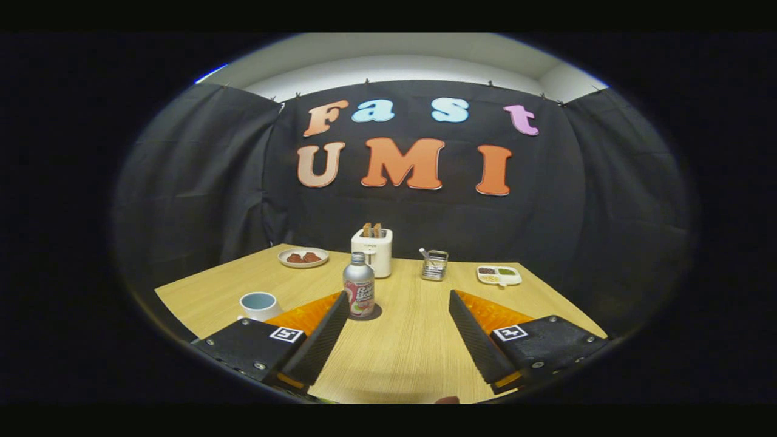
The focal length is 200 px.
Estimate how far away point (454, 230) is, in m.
0.879
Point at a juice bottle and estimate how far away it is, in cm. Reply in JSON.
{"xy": [359, 287], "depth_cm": 40.7}
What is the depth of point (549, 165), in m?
0.720
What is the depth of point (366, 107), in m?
0.870
